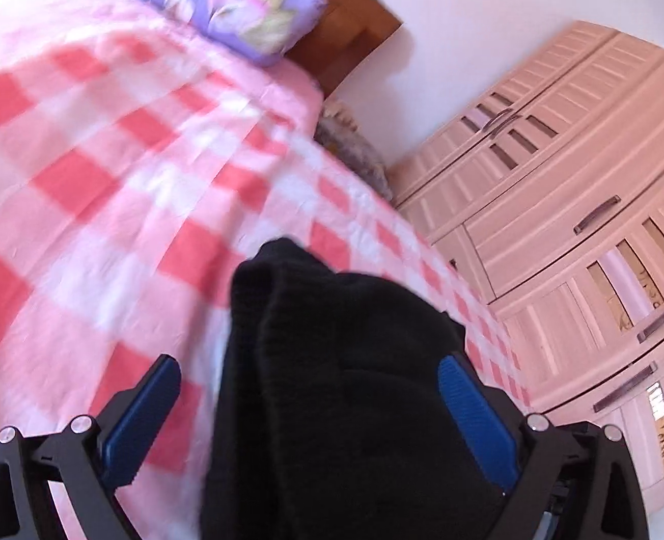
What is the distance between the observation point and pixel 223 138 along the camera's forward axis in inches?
12.89

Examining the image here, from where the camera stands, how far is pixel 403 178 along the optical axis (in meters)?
1.792

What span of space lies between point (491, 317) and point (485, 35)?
1.660 m

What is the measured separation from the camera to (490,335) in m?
0.667

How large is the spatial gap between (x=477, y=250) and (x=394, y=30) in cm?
127.6

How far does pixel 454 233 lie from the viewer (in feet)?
4.139

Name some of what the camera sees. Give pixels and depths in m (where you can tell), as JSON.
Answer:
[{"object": "black fleece pants", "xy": [353, 424]}, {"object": "pale pink panelled wardrobe doors", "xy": [592, 240]}, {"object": "pink-and-white checked bed cover", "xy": [57, 199], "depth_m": 0.145}]

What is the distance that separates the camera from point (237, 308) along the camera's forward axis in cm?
16.1

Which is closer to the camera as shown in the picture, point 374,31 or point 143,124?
point 143,124

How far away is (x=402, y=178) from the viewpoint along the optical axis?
1.792 m

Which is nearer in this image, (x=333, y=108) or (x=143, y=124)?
(x=143, y=124)

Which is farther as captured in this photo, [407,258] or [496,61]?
[496,61]

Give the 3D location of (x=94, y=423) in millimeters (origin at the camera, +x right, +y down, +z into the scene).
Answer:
(-61, 40, 57)

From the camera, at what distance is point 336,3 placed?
1155mm

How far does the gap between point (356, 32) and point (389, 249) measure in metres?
1.415

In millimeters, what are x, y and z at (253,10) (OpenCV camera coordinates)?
(-238, -854, 754)

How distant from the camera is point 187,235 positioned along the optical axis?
8.59 inches

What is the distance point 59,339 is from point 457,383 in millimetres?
180
